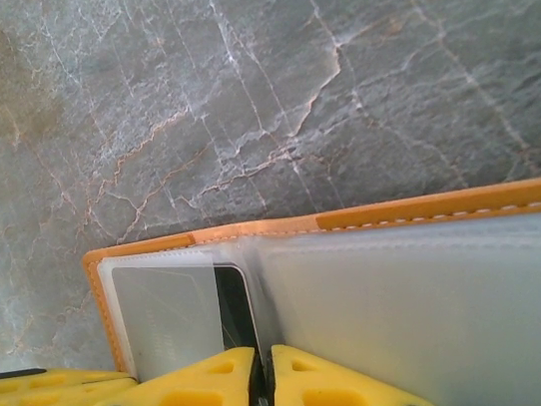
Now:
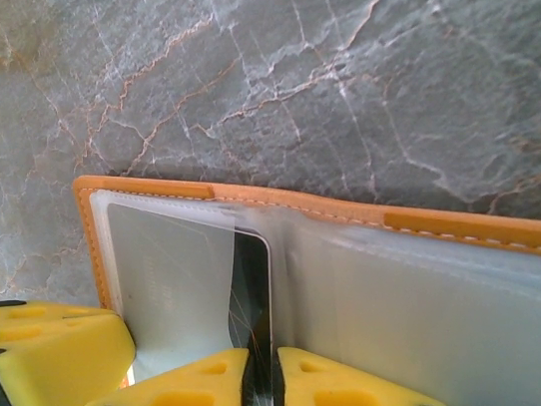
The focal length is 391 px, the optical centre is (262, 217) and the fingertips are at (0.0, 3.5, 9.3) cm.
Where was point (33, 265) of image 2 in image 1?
[39, 325]
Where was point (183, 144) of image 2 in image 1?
[170, 213]
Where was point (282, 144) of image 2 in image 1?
[252, 212]
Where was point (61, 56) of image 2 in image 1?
[62, 139]
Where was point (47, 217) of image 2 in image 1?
[52, 280]
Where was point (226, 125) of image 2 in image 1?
[204, 196]
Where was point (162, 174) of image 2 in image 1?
[153, 236]
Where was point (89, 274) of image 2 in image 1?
[92, 332]
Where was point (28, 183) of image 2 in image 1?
[34, 248]
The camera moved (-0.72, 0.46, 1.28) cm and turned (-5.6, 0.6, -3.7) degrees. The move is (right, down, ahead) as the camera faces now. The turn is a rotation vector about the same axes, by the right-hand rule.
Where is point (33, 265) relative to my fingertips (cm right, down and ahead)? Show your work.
Same point in image 1: (39, 325)
Lens distortion: small
Corrected for the turn = (39, 325) rotated by (5.6, -0.6, 3.7) degrees = (33, 271)
Parallax in y = 271 − 265 = 6 px, too small to triangulate
Estimated depth ≈ 18.2 cm
Right of the camera ≈ -10.8 cm
Down from the camera ≈ 2.3 cm
Offset = (right, down, depth) − fingertips = (-10.8, 2.3, 18.2) − (0.0, 3.5, 9.3) = (-10.8, -1.2, 8.9) cm
Between the fingers? no
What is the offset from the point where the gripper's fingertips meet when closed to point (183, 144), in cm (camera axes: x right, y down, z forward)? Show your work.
Same point in image 1: (170, 213)
Lens distortion: small
Corrected for the turn = (170, 213) rotated by (5.6, -0.6, 3.7) degrees = (167, 168)
Parallax in y = 168 − 144 = 24 px
Pixels from centre = 168 − 217 = -49 px
Depth = (focal length × move down − pixels from centre × move ahead) ÷ parallax = (391 × 0.46 − (-49) × 1.28) ÷ 24 = (179.86 − (-62.72)) ÷ 24 = 242.58 ÷ 24 = 10.1 cm
Right of the camera = (x − centre x) × depth ÷ focal length = (183 − 262) × 10.1 ÷ 391 = -2.0 cm
Down from the camera = (y − centre y) × depth ÷ focal length = (144 − 217) × 10.1 ÷ 391 = -1.9 cm
Offset = (right, down, depth) − fingertips = (-2.0, -1.9, 10.1) − (0.0, 3.5, 9.3) = (-2.0, -5.4, 0.8) cm
Between the fingers? no
